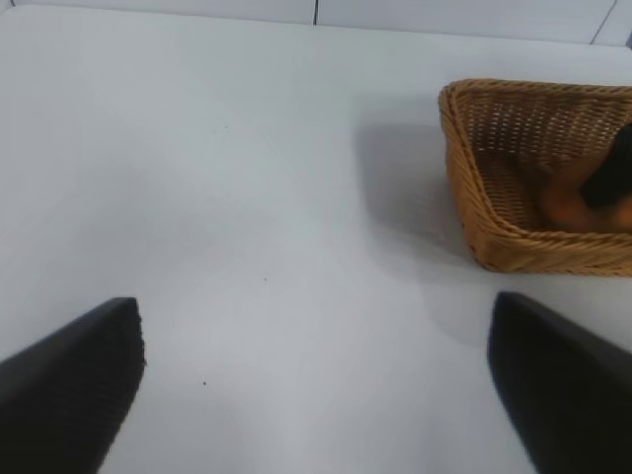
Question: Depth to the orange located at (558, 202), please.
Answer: 46.7 cm

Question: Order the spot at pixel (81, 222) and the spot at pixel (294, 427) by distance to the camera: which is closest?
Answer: The spot at pixel (294, 427)

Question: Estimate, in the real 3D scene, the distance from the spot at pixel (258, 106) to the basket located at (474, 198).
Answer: 27.8 cm

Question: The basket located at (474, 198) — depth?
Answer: 39.5 cm

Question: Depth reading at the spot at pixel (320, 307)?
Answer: 41.8 cm

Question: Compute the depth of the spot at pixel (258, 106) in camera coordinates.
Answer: 56.7 cm

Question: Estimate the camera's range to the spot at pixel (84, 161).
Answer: 49.1 cm

